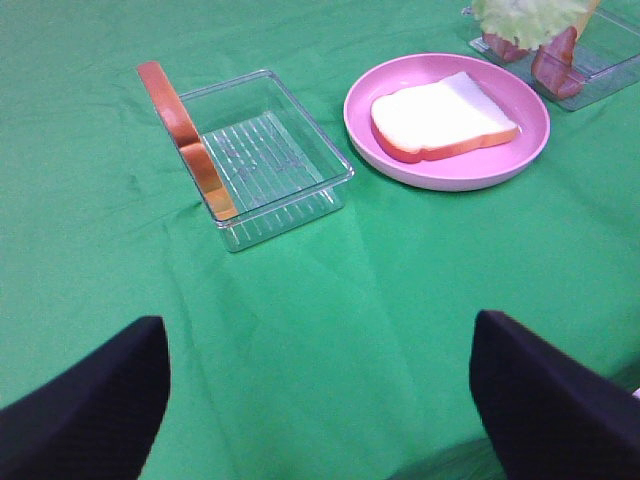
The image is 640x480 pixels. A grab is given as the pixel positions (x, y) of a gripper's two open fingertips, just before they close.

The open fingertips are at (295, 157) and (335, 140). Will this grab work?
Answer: Yes

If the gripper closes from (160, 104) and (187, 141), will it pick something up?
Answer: No

